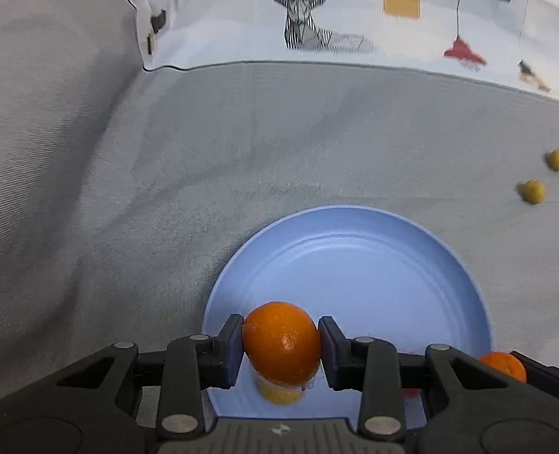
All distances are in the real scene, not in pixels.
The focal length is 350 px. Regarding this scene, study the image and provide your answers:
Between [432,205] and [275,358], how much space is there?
0.742 ft

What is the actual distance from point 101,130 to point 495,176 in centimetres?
39.3

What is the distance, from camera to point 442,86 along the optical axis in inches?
15.30

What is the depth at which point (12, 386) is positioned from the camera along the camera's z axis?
14.0 cm

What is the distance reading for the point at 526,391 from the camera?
59mm

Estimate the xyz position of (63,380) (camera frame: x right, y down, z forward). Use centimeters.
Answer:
(-5.5, 3.8, 6.9)

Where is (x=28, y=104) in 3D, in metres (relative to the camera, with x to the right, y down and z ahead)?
(-0.162, -0.081, 0.169)

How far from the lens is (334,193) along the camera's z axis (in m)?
0.289

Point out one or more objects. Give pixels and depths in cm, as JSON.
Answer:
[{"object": "orange mandarin", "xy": [282, 341], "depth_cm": 12.6}, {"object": "light blue plate", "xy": [386, 264], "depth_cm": 24.8}, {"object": "grey cushion", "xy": [15, 93], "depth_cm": 16.2}]

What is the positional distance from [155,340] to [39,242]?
0.103 m

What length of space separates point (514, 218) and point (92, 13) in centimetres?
44.2

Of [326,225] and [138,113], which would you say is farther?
[138,113]

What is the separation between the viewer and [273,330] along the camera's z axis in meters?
0.129

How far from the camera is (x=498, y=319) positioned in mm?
231

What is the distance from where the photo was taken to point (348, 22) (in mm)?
432

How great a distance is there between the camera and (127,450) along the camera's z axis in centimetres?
4.7

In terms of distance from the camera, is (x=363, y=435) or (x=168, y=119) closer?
(x=363, y=435)

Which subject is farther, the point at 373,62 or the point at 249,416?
the point at 373,62
